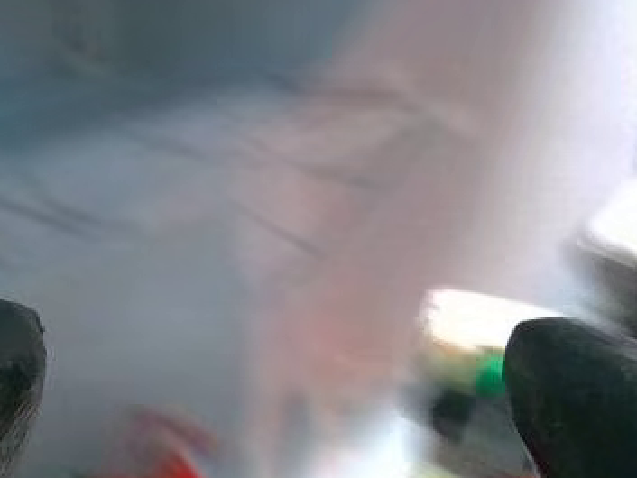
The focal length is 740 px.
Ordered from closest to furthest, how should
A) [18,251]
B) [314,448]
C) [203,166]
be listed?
[18,251] → [203,166] → [314,448]

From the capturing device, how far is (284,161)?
0.430 m

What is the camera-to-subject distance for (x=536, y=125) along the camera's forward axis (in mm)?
363

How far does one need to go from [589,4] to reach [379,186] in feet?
0.472

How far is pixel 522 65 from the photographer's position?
0.356 m

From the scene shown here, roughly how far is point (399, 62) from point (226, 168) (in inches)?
4.85

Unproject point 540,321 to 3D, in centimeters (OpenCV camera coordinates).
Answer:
(2.9, 1.1, 10.0)

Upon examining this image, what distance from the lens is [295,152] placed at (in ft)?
1.410

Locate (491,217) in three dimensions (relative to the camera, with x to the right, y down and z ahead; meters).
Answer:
(0.089, -0.011, 0.393)

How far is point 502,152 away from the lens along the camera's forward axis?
377 millimetres

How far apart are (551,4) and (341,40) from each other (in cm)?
11.2

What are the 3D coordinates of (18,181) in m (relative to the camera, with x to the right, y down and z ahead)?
(-0.129, -0.025, 0.303)

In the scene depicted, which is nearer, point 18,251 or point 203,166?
point 18,251

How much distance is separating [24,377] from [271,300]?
378 millimetres

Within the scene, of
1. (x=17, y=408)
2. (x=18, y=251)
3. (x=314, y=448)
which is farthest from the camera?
(x=314, y=448)

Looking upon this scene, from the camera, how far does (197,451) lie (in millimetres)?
393

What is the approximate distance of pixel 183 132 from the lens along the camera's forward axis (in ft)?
1.200

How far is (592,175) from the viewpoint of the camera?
1.167 ft

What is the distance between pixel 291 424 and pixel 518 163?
0.190 meters

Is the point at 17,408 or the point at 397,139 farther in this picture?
the point at 397,139

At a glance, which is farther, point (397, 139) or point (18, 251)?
point (397, 139)

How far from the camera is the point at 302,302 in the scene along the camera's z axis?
0.478 metres

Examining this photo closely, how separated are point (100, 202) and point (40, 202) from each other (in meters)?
0.025
